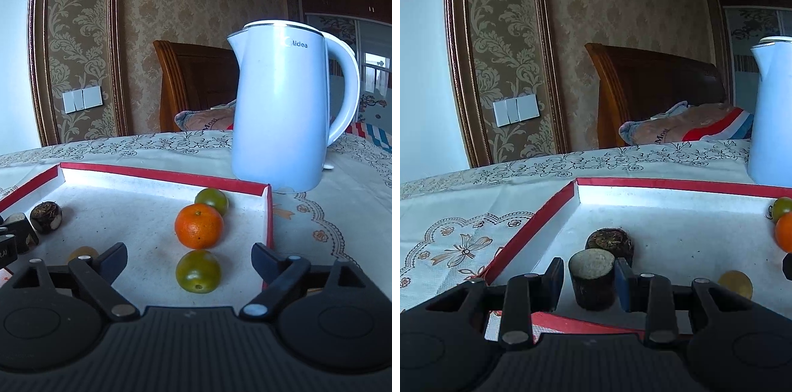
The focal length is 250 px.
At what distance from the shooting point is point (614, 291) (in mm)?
169

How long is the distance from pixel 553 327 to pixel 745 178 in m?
0.362

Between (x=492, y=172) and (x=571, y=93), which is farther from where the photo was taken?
(x=571, y=93)

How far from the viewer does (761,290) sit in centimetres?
15.9

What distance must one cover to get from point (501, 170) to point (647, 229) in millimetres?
366

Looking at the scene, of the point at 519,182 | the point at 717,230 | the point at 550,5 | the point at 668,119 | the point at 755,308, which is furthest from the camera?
the point at 668,119

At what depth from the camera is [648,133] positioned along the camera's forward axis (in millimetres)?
1012

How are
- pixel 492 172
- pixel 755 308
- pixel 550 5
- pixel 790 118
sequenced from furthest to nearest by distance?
pixel 550 5, pixel 492 172, pixel 790 118, pixel 755 308

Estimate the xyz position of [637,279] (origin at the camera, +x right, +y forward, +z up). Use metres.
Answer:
(0.018, 0.103, -0.036)

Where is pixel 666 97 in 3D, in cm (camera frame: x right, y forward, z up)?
(42.9, 138.9, 59.2)

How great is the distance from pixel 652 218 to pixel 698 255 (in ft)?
0.246

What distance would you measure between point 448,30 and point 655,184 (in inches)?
31.19

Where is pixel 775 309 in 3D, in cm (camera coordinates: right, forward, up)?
(13.7, 13.9, -8.4)

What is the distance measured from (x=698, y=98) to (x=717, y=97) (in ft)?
1.654

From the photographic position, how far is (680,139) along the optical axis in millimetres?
939

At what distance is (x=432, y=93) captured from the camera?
634 mm

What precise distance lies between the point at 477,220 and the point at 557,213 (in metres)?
0.127

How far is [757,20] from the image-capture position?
7.135 feet

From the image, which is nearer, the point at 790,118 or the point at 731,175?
the point at 790,118

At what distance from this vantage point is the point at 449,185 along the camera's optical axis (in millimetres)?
463

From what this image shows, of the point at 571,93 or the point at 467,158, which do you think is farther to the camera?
the point at 571,93

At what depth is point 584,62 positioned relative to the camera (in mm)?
1059

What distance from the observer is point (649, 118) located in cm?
126.3
